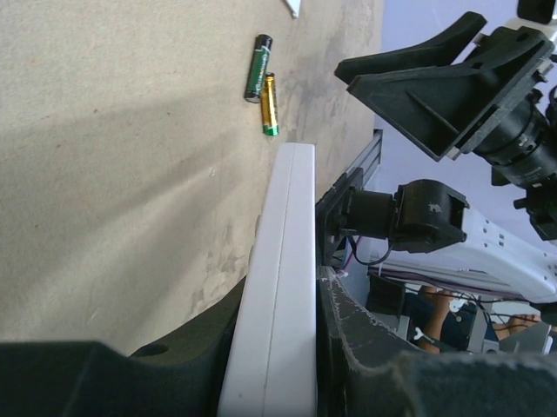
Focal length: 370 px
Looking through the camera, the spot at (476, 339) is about 0.81 m away.
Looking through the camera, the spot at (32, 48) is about 0.12 m away.
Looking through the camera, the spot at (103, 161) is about 0.15 m away.
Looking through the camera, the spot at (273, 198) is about 0.14 m away.
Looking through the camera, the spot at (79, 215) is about 0.14 m away.
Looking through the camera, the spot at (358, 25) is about 0.47 m away.
